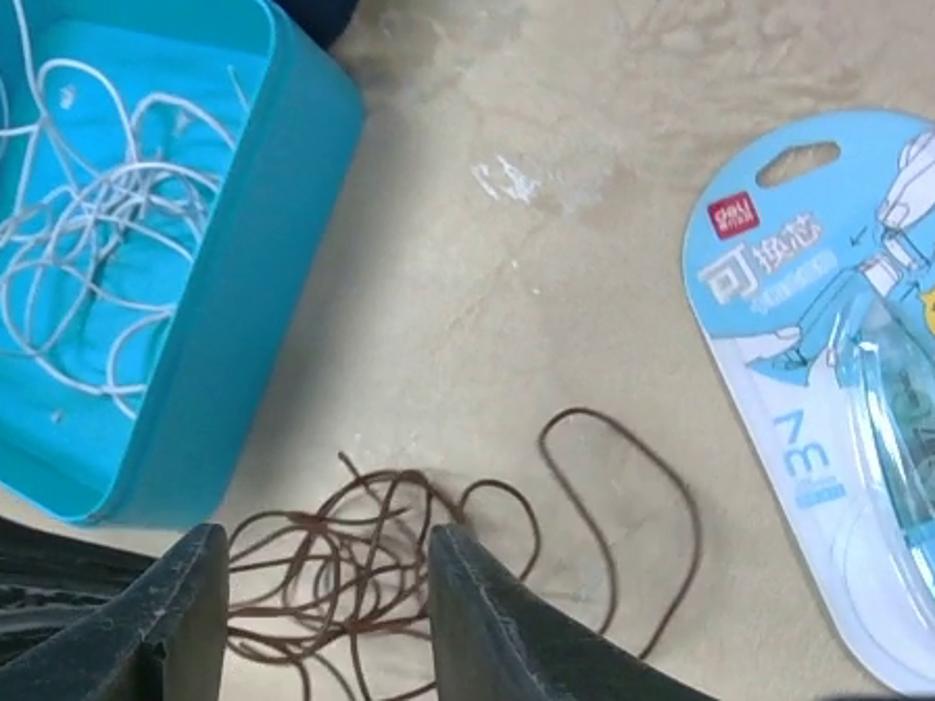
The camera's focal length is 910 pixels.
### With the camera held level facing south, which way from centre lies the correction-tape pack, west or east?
west

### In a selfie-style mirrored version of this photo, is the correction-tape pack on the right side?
no

